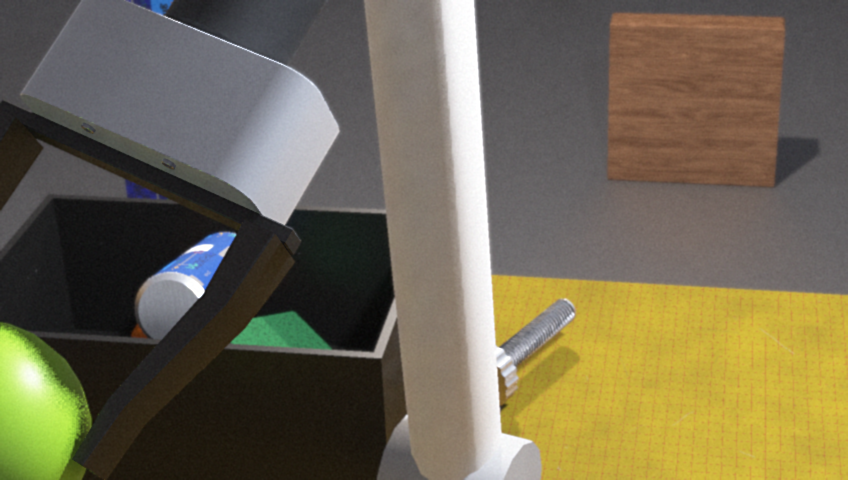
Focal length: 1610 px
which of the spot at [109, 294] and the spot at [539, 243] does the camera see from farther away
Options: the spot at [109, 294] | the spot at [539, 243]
the spot at [539, 243]

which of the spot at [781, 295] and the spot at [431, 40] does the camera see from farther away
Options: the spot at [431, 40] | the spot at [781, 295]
the spot at [781, 295]

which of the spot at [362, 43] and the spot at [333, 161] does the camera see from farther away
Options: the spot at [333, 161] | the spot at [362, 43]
the spot at [362, 43]

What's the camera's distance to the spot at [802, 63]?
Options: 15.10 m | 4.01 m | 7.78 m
4.01 m

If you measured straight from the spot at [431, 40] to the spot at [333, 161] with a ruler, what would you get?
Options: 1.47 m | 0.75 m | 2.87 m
2.87 m

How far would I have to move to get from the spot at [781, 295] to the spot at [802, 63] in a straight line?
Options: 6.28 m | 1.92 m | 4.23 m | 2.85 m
2.85 m

